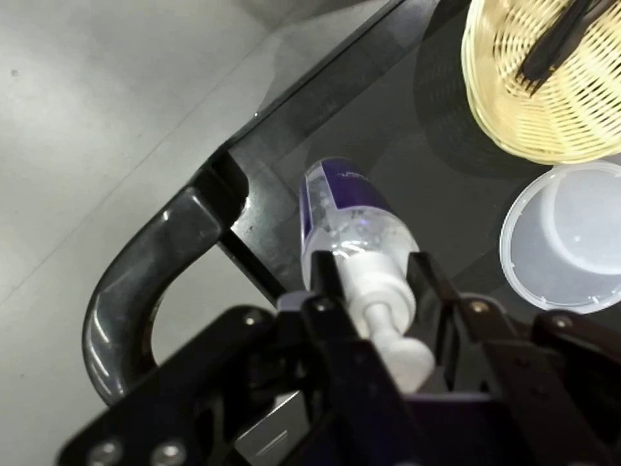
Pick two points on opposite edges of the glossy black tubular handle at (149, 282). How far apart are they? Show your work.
Physical size ≈ 17.3 cm
Opposite edges: (93, 386), (221, 153)
Size in the image = √((221 - 93)² + (386 - 153)²) = 266 px
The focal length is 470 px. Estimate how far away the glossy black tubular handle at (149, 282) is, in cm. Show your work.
Depth = focal length × physical size / size in the image = 470 × 17.3 / 266 = 30.6 cm
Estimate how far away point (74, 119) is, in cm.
110.9
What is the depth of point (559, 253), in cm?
36.4
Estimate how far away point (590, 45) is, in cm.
32.8
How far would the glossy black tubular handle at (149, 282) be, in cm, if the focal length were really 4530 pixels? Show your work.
Depth = focal length × physical size / size in the image = 4530 × 17.3 / 266 = 294.6 cm
